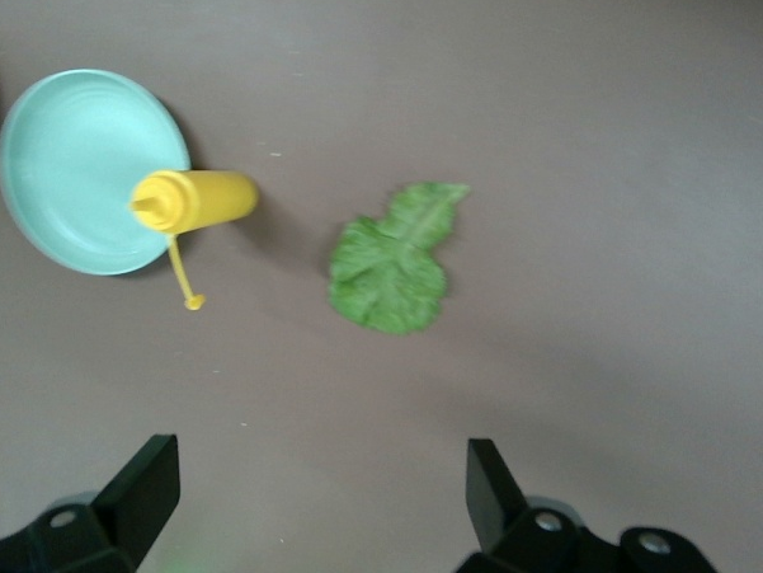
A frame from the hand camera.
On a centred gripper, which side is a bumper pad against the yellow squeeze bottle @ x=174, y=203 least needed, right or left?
right
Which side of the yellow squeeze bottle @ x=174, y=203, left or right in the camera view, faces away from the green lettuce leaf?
left
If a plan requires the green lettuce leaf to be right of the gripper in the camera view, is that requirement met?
yes
